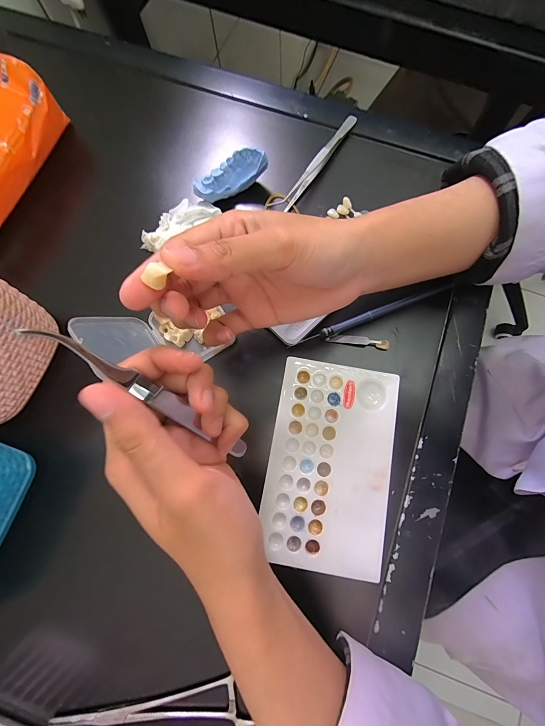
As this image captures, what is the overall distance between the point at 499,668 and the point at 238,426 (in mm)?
430

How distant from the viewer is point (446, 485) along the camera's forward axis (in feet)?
0.710

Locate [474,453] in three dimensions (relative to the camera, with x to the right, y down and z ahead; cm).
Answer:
(24.7, 11.2, 33.6)

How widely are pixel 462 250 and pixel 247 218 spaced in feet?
0.508

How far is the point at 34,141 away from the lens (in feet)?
0.966

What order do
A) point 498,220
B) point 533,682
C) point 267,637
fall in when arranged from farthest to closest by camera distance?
point 533,682 → point 498,220 → point 267,637

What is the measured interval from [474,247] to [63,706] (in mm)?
427

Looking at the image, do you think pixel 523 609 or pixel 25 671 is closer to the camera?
pixel 25 671

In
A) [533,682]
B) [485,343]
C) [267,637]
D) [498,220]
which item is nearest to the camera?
[267,637]

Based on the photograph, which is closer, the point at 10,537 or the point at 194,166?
the point at 10,537

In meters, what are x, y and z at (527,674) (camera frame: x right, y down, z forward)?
(0.274, 0.335, 0.276)

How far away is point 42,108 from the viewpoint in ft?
0.976

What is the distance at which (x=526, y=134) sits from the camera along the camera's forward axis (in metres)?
0.205

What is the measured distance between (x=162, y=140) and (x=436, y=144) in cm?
30.4

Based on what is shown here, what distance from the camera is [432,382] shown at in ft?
0.793

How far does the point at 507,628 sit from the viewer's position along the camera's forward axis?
0.283m

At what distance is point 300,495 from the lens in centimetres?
21.6

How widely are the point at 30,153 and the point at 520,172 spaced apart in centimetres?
39.3

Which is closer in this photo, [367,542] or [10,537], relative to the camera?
[367,542]

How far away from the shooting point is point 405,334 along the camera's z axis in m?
0.256

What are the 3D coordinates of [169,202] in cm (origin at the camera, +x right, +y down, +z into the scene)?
(-13.0, -20.4, 41.1)

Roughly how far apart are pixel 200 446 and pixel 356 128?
1.132 feet

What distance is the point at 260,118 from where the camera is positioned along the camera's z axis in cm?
33.2
